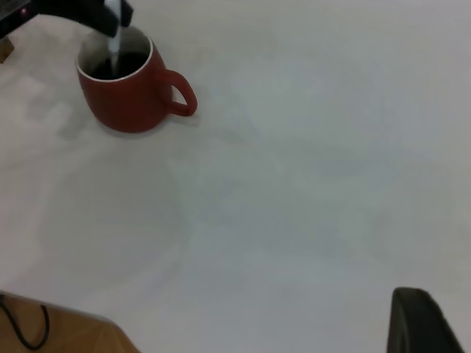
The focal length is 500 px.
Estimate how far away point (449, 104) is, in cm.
59.2
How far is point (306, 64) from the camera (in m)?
0.62
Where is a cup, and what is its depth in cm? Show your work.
Location: (132, 103)
Edges: (84, 93), (164, 66)
Apparent span = √((164 − 84)² + (93 − 66)²) = 84 px
True span ≈ 8.7 cm
Depth = focal length × true span ÷ apparent span = 500 × 8.7 ÷ 84 = 51.8 cm
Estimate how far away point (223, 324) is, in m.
0.46
